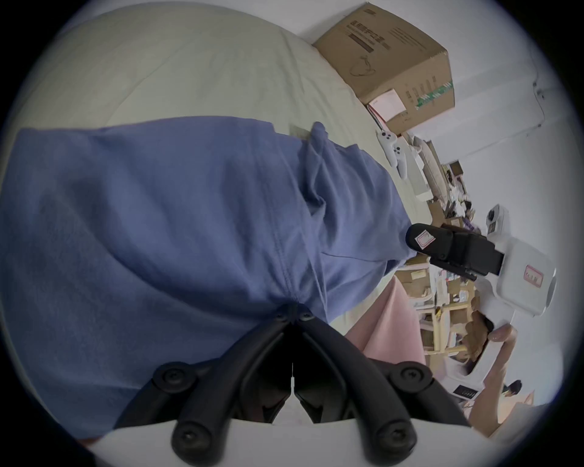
Q1. Can you tell how far the point at (225, 213) is from the camera (inches)? Reply in plain English.
A1. Somewhere near 3.7 inches.

Q2. Distance of the point at (267, 205) from the lens (inches)? Reply in plain English.
A2. 4.1 inches or so.

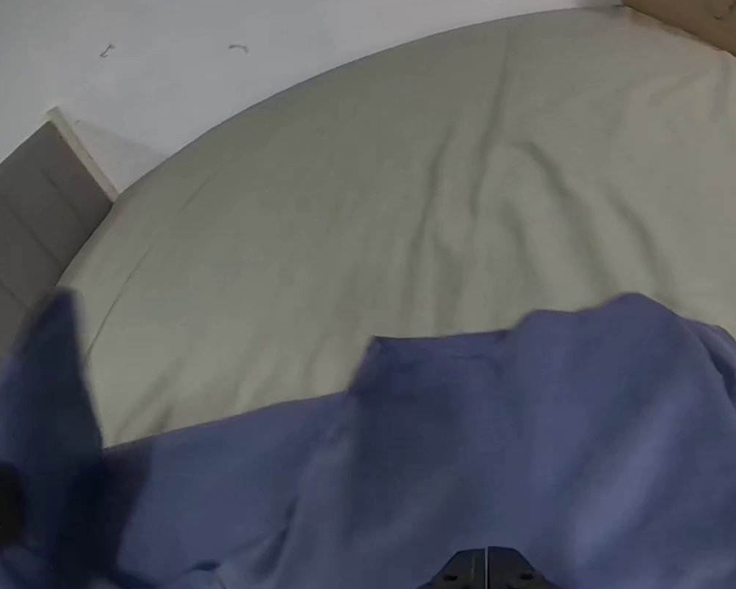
Q3. Can you tell how far the point at (456, 579) is from the camera (inches)? Reply in plain English.
A3. Somewhere near 3.1 inches.

Q4. Distance of the point at (535, 125) from the lens (inches)? Reply in plain English.
A4. 14.5 inches or so.

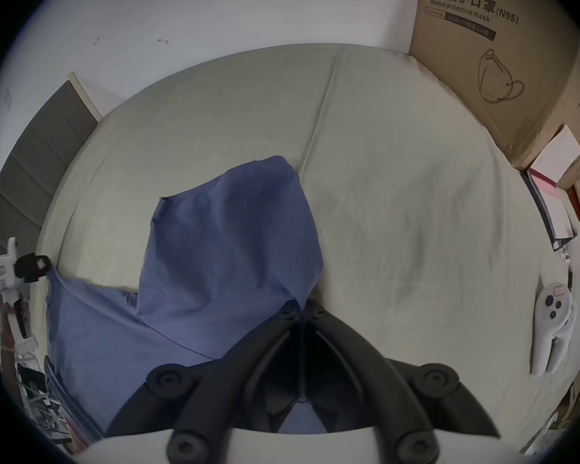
Q5. Can you tell how far the point at (148, 243) is from the camera (inches)? Reply in plain English.
A5. Somewhere near 6.8 inches.

Q6. Distance of the point at (348, 334) from the lens (inches)? Reply in plain English.
A6. 2.8 inches or so.

